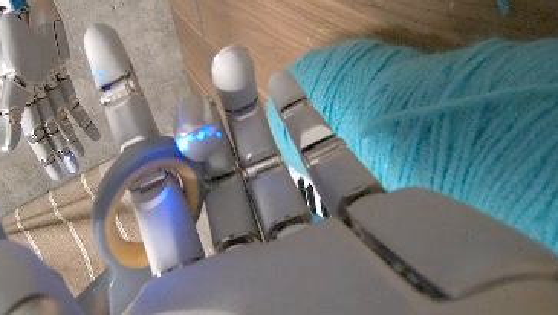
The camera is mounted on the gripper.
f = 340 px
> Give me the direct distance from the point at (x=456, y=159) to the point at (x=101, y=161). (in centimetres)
99.9 centimetres
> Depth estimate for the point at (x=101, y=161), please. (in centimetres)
95.4 centimetres
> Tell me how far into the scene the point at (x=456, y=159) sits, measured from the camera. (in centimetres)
16.7 centimetres
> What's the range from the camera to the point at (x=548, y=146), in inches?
5.7 inches
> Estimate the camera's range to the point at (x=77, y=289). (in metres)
0.692 metres
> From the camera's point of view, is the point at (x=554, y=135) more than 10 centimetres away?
Yes
